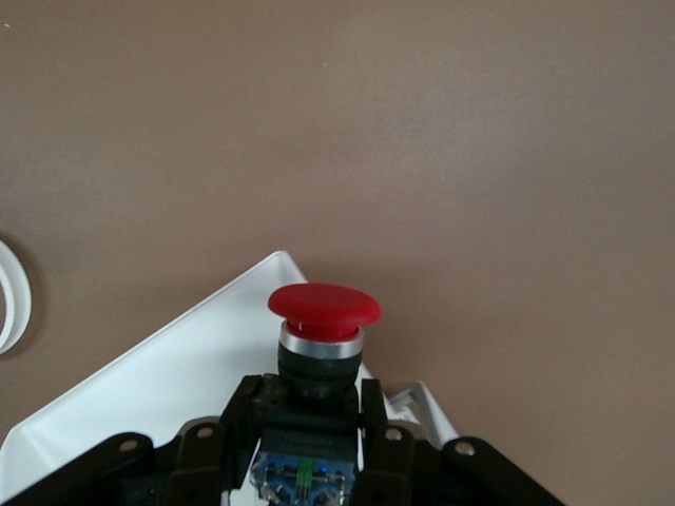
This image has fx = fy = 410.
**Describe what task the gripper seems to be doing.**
The gripper seems to be grasping a push button with a red cap, over or near a white container.

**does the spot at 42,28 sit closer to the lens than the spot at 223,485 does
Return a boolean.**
False

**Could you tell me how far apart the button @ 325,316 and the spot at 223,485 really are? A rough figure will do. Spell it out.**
Six centimetres

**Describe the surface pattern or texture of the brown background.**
It is plain and mostly smooth, with no obvious pattern.

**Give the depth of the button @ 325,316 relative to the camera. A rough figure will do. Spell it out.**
Thirteen centimetres

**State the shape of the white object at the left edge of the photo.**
Curved, like part of a ring

